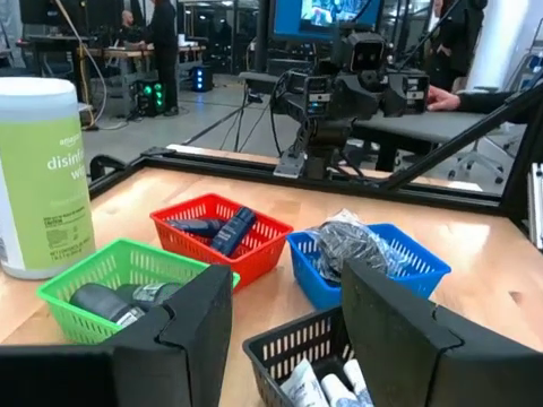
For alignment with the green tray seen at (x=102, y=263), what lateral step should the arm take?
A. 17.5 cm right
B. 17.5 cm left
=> B
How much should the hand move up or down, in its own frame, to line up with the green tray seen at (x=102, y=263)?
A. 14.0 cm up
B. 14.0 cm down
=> B
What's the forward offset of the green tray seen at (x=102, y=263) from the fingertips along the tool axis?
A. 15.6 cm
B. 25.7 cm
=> B
